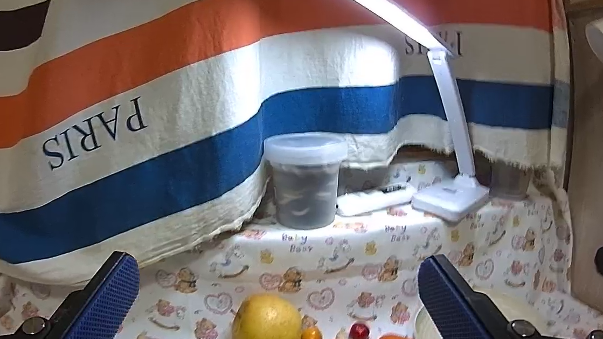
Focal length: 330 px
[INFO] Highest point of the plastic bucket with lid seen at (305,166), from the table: 25.1 cm
